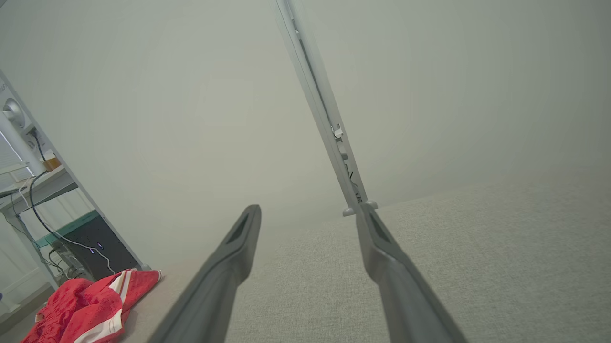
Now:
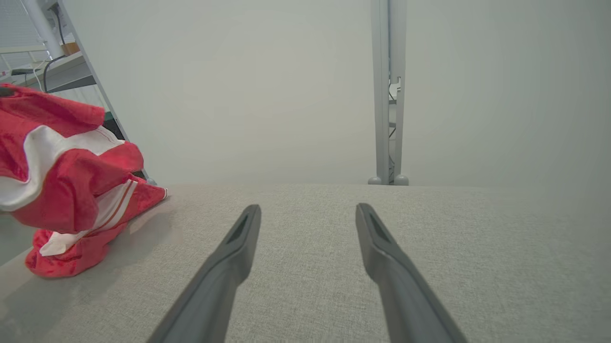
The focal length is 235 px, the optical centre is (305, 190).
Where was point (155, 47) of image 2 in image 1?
[130, 147]
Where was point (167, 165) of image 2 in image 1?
[157, 246]
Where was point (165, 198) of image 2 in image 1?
[160, 279]
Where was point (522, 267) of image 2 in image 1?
[448, 257]
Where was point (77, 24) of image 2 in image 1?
[56, 142]
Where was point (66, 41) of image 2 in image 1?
[46, 157]
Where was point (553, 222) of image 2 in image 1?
[473, 213]
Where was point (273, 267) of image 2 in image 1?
[259, 313]
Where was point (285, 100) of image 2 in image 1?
[251, 164]
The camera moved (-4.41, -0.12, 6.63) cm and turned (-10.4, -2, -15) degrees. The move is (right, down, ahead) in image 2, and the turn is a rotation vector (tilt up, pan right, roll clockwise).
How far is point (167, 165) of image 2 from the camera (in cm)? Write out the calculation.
Same point in image 1: (157, 246)
Lens distortion: small
Corrected for the turn = (157, 246) rotated by (10.4, 2, 15) degrees = (166, 165)
Shift in x = 166 − 167 = -1 px, too small to triangulate
Estimated depth ≈ 92.0 cm
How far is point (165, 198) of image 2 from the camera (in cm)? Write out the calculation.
Same point in image 1: (160, 279)
Lens distortion: small
Corrected for the turn = (160, 279) rotated by (10.4, 2, 15) degrees = (164, 196)
Shift in y = 196 − 198 = -2 px, too small to triangulate
Estimated depth ≈ 47.6 cm
